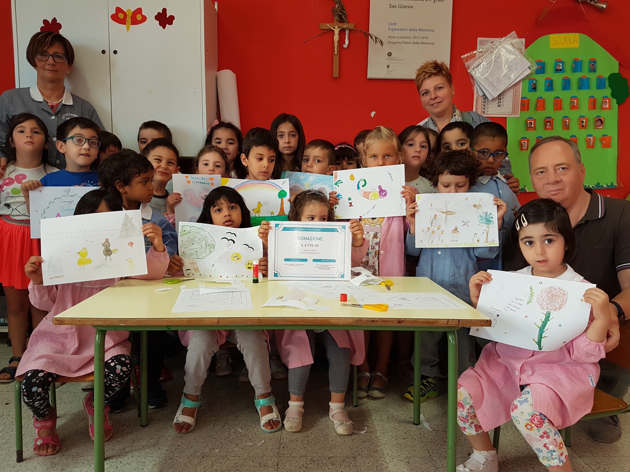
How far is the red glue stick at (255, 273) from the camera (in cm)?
199.2
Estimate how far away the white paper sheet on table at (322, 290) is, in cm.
184.7
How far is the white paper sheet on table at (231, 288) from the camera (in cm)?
181.7
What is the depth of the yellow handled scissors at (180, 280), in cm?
193.3
